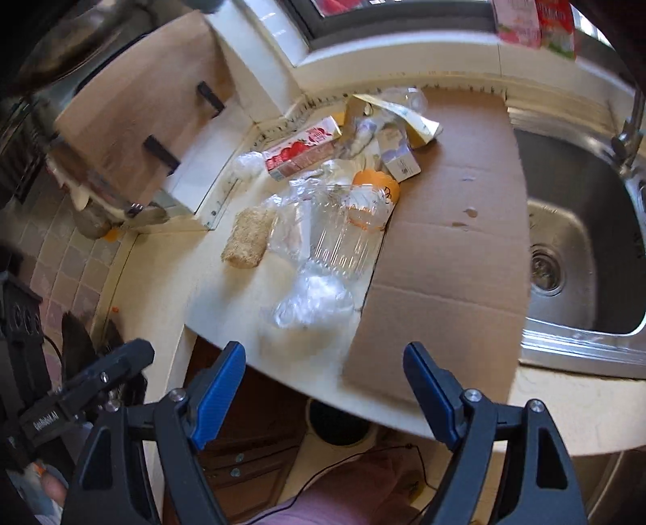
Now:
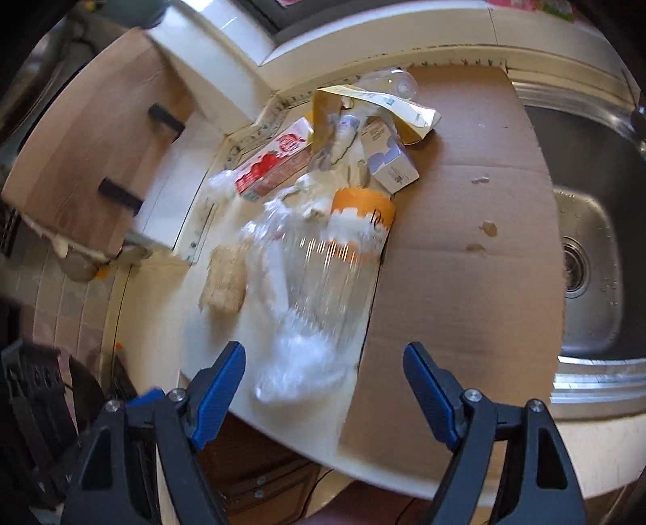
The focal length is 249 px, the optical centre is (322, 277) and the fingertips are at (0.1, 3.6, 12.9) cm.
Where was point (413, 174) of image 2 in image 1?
[416, 169]
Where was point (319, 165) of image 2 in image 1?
[339, 156]
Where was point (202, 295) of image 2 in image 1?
[226, 248]
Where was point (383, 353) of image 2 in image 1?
[383, 297]
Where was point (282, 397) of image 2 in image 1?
[300, 321]
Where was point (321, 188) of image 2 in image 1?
[342, 172]
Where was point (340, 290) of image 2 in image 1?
[353, 245]
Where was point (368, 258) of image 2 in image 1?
[378, 223]
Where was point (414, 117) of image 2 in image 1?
[421, 127]
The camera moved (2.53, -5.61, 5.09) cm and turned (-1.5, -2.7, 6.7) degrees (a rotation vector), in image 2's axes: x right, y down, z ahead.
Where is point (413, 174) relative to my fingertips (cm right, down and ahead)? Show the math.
In image 1: (416, 169)
Lens distortion: too large to triangulate
Depth by eye ≈ 20.6 cm
Right of the camera ≈ 8.5 cm
Down from the camera ≈ -9.6 cm
Offset = (right, down, depth) − fingertips = (8.5, -9.6, 20.6) − (0.1, 3.6, 12.9) = (8.4, -13.2, 7.7) cm
Between the fingers? no
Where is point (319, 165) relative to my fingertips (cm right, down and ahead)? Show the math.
In image 1: (339, 156)
Lens distortion: too large to triangulate
Depth by eye ≈ 27.2 cm
Right of the camera ≈ -0.4 cm
Down from the camera ≈ -13.2 cm
Offset = (right, down, depth) − fingertips = (-0.4, -13.2, 27.2) − (0.1, 3.6, 12.9) = (-0.5, -16.8, 14.3) cm
Between the fingers? no
